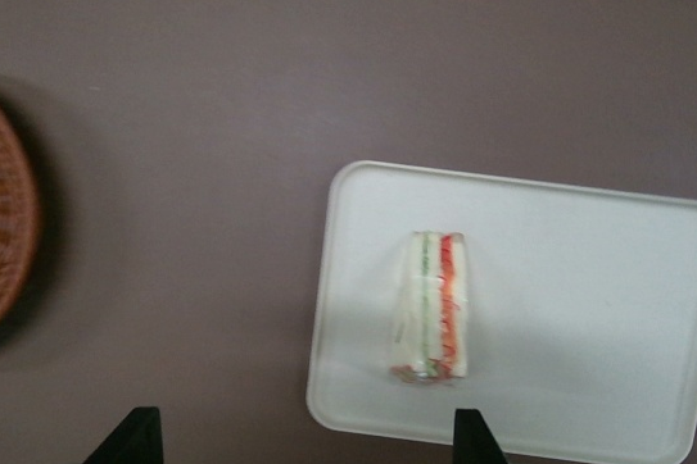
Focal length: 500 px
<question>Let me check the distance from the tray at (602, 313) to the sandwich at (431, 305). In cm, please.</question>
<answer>17.1 centimeters.</answer>
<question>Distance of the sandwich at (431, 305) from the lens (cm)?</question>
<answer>44.7 centimeters.</answer>
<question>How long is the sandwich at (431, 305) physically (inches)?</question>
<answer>5.3 inches.</answer>
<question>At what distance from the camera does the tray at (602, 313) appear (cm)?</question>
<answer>47.4 centimeters.</answer>
